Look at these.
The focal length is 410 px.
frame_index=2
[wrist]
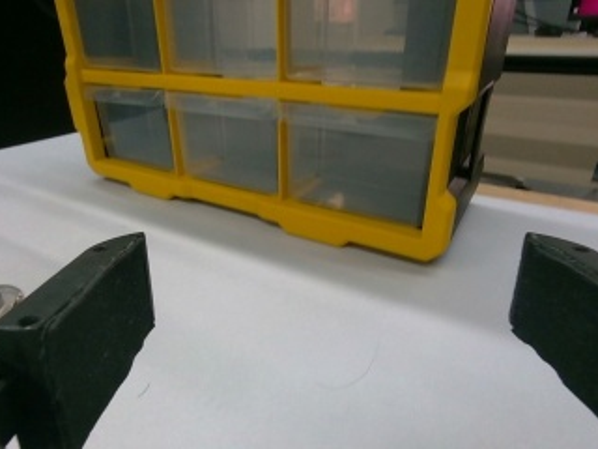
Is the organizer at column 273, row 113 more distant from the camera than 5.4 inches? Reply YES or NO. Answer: YES.
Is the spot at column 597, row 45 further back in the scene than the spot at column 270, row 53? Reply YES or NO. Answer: YES.
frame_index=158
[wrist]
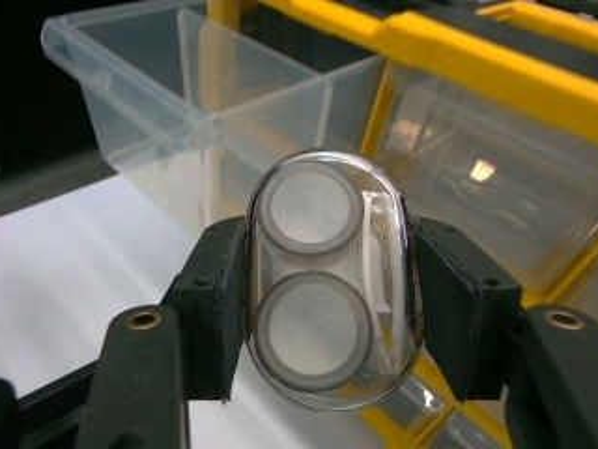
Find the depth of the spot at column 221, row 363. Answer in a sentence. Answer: From the viewpoint of this photo, the spot at column 221, row 363 is 3.0 inches away.
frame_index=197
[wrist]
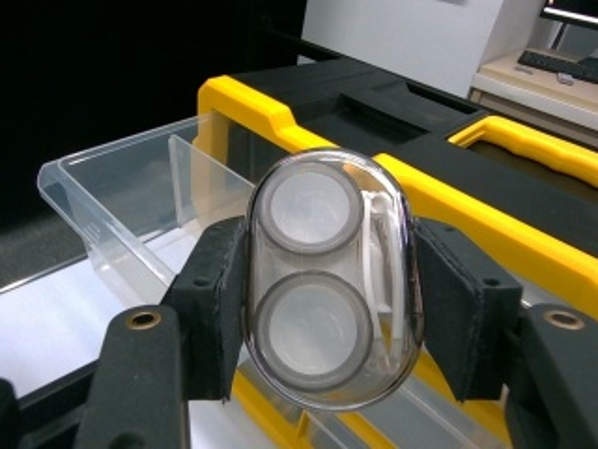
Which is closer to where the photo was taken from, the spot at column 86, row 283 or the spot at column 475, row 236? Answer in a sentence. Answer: In this photo, of the spot at column 86, row 283 and the spot at column 475, row 236, the one closer to the camera is the spot at column 475, row 236.
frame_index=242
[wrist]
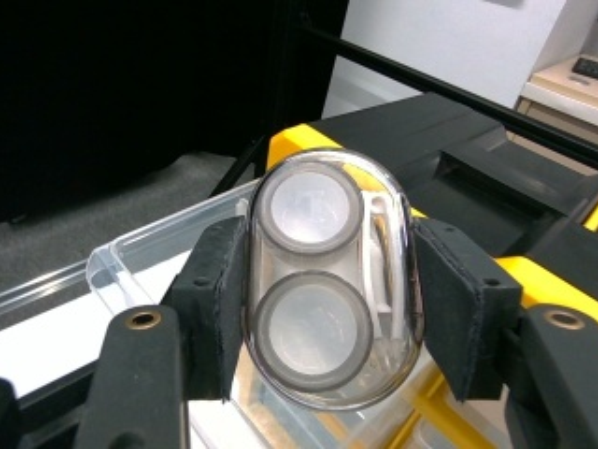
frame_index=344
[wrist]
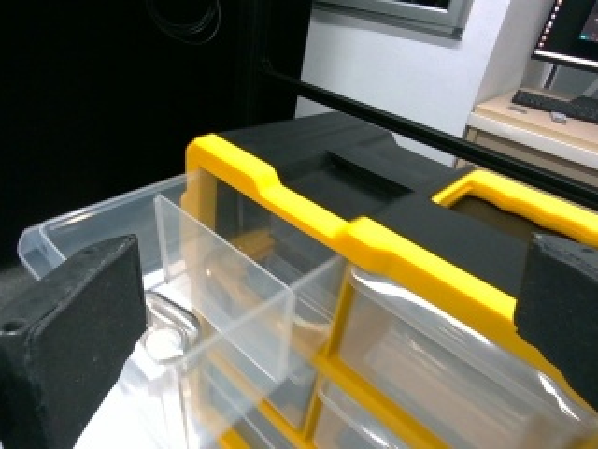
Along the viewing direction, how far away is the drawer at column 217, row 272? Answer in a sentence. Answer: The distance from the camera to the drawer at column 217, row 272 comes out to 9.0 inches.
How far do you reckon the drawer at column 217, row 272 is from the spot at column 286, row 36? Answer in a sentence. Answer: The straight-line distance between the drawer at column 217, row 272 and the spot at column 286, row 36 is 47.5 inches.
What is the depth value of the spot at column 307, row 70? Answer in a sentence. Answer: The z-distance from the camera to the spot at column 307, row 70 is 61.4 inches.
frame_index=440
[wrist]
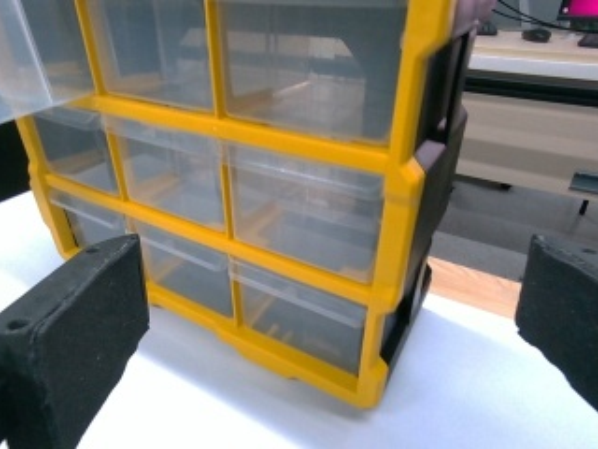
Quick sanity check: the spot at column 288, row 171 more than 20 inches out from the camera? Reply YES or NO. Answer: NO.
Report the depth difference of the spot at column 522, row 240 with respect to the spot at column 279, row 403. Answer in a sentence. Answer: The spot at column 522, row 240 is more remote from the camera than the spot at column 279, row 403 by 50.8 inches.
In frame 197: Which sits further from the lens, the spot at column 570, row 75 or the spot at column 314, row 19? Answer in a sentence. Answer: Between the spot at column 570, row 75 and the spot at column 314, row 19, the one that lies farther from the camera is the spot at column 314, row 19.
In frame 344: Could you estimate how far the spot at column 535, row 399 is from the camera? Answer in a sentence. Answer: The depth at the spot at column 535, row 399 is 6.3 inches.
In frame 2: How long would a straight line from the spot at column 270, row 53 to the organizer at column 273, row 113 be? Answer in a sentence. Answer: The spot at column 270, row 53 and the organizer at column 273, row 113 sit about 1.7 inches from each other.
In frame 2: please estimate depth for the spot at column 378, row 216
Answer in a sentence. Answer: By my estimate, the spot at column 378, row 216 is 11.9 inches from the camera.
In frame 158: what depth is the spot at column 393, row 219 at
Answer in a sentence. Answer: Along the camera's viewing axis, the spot at column 393, row 219 is 3.9 inches out.
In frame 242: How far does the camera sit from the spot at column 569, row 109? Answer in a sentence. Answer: Measured from the camera, the spot at column 569, row 109 is 42.5 inches away.
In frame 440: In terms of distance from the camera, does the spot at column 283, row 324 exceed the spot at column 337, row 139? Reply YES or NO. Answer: YES.
